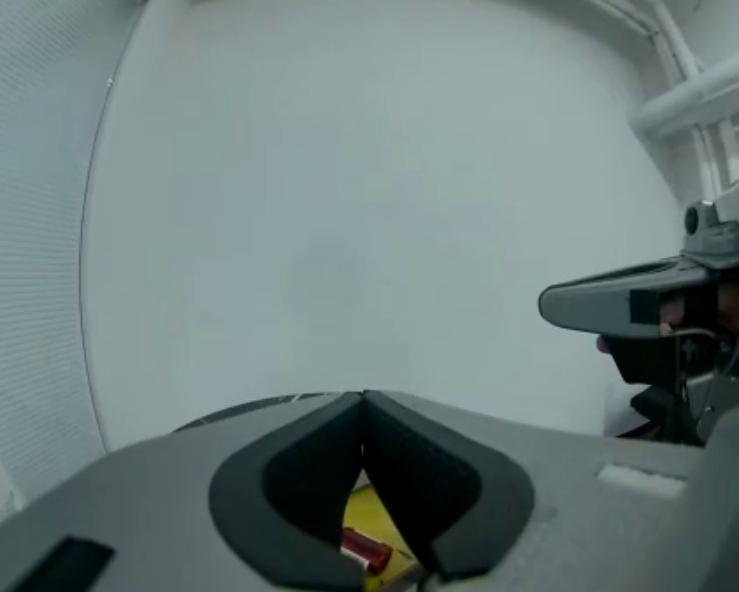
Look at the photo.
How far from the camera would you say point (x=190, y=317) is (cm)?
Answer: Around 94.6 centimetres.
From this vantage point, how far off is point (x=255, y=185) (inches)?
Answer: Around 36.9 inches.
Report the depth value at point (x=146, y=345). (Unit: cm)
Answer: Around 91.3 centimetres.
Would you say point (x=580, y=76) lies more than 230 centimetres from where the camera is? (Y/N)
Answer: N.
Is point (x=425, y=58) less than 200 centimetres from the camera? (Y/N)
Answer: Y.
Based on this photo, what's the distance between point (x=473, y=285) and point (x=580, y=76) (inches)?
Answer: Around 55.8 inches.
